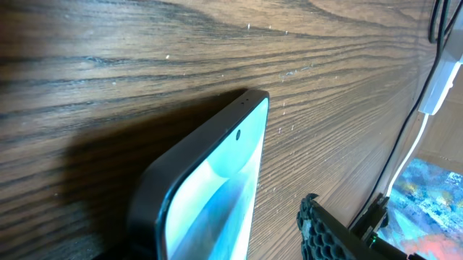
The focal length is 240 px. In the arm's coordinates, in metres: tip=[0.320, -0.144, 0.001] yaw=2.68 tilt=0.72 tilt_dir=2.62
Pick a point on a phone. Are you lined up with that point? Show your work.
Phone: pixel (192, 209)
Going straight down, the gripper lands at: (229, 213)
Gap right in the image: about -0.024 m
Gap up in the image: about 0.030 m
Image right, in the arm's axes = (cos(yaw), sin(yaw)) = (cos(2.68), sin(2.68)) = (-0.895, 0.445)
Image up, in the arm's axes = (-sin(yaw), cos(yaw)) = (-0.445, -0.895)
Move = gap right * image right + gap up * image up = -0.024 * (-0.895, 0.445) + 0.030 * (-0.445, -0.895) = (0.008, -0.038) m
Goal = tip + move = (0.320, -0.144) + (0.008, -0.038) = (0.328, -0.182) m
Distance to move = sqrt(0.008^2 + (-0.038)^2) = 0.039 m
Lined up (within 0.02 m)? 0.039 >= 0.02, so no
